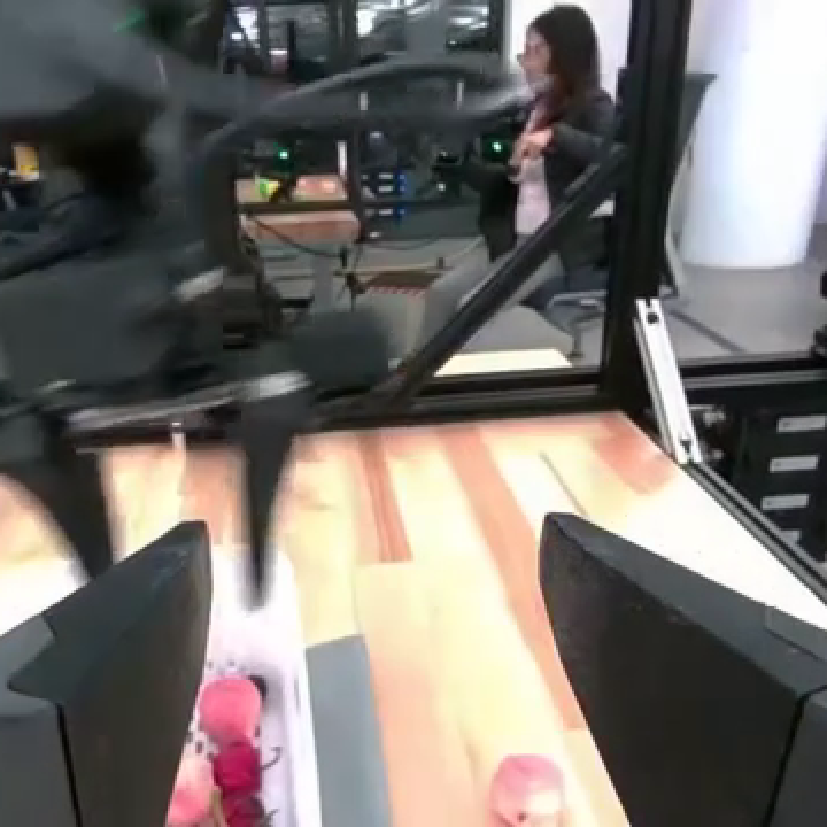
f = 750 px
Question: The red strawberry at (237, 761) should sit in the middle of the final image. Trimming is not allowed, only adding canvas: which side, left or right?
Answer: left

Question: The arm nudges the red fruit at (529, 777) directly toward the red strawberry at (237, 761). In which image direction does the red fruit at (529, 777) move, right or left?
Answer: left

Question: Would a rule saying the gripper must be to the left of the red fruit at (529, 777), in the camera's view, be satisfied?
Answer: yes

